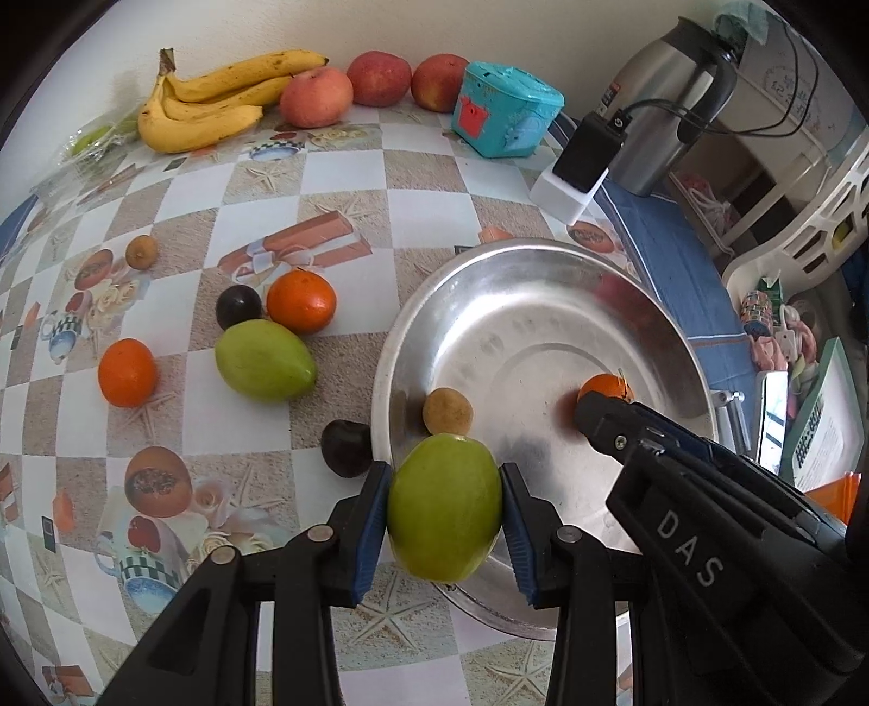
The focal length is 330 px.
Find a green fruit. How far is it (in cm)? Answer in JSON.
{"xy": [444, 505], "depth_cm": 9.3}
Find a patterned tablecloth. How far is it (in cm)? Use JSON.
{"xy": [347, 180], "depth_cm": 21.8}
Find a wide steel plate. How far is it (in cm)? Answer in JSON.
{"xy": [668, 321], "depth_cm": 20.1}
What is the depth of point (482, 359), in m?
0.191
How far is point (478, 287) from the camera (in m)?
0.188
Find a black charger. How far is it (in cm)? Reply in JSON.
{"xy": [589, 155], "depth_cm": 20.0}
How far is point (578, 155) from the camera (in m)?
0.205
